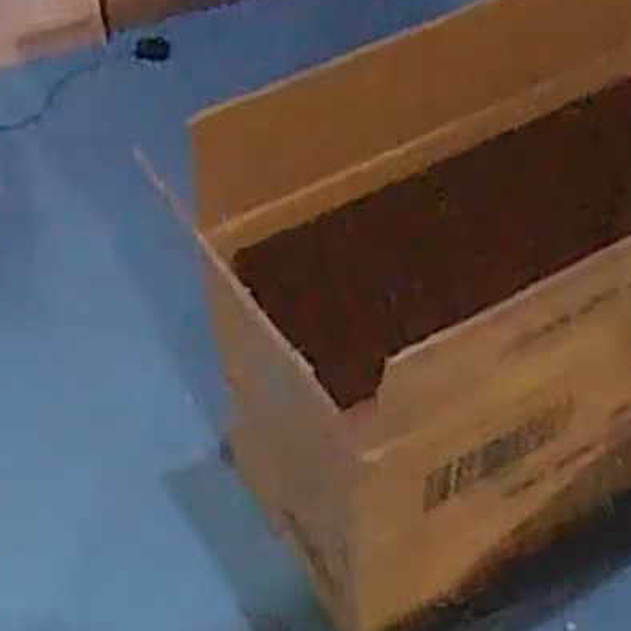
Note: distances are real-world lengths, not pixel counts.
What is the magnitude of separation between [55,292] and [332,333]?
464 millimetres

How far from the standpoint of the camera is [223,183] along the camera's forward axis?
1272mm

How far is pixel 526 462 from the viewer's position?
47.63 inches

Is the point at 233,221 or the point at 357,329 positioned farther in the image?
the point at 357,329

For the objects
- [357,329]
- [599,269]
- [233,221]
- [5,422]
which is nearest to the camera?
[599,269]

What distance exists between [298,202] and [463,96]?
24.0cm

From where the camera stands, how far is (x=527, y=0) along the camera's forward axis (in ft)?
4.34

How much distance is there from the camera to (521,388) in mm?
1085

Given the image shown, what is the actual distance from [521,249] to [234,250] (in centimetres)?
40.3

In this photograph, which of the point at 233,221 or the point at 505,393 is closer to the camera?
the point at 505,393

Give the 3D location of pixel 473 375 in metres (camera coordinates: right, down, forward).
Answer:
(0.142, 0.054, 1.032)

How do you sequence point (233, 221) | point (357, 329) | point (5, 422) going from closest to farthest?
point (233, 221) < point (357, 329) < point (5, 422)

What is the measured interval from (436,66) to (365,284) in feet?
1.00

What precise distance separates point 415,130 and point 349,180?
104mm

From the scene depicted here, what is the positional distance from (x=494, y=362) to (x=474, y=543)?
326 millimetres

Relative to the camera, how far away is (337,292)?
149.1 cm

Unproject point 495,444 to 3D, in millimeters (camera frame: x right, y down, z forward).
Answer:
(182, 130, 1160)

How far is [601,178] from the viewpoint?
1452mm

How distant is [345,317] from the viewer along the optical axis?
1.53 m

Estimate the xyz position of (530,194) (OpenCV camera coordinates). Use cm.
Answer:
(27.7, -15.6, 146.5)

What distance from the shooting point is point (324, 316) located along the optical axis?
1.52 m

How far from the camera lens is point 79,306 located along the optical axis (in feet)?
5.53
